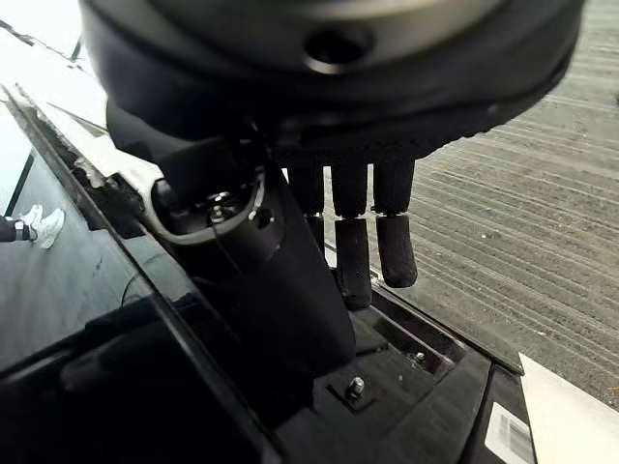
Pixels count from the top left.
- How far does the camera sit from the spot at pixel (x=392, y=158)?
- That's 0.061 m.
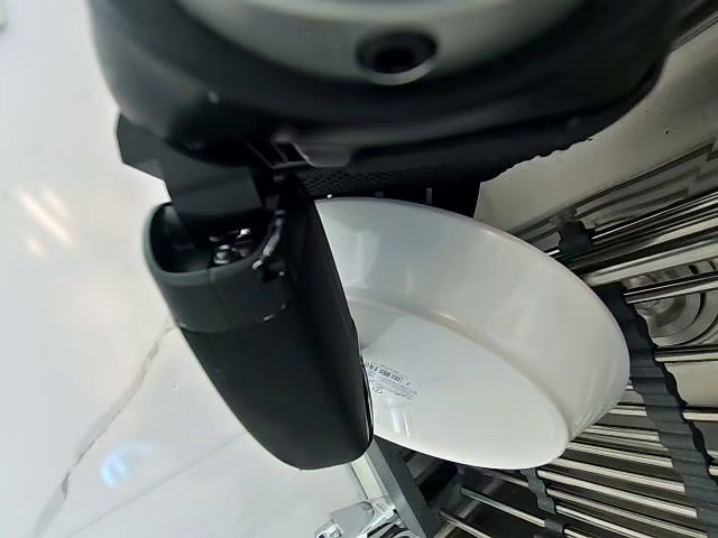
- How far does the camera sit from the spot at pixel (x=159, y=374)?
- That's 0.367 m.
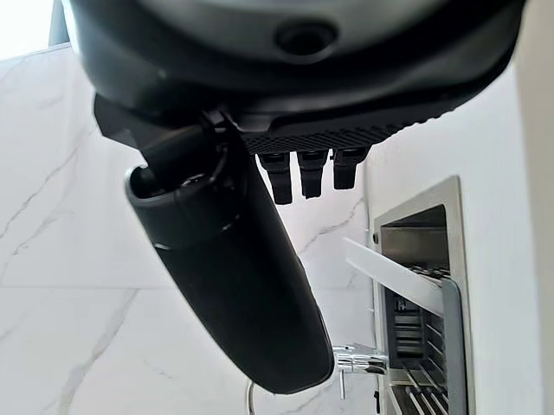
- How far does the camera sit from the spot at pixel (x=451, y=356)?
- That's 0.213 m.
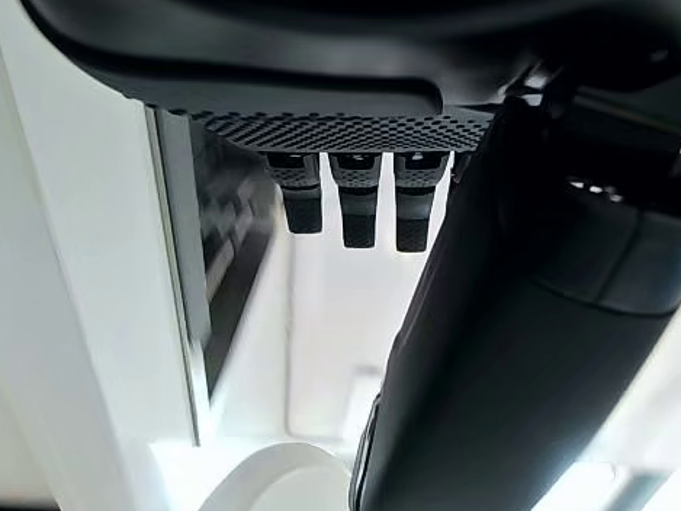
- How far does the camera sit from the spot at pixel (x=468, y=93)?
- That's 0.061 m.
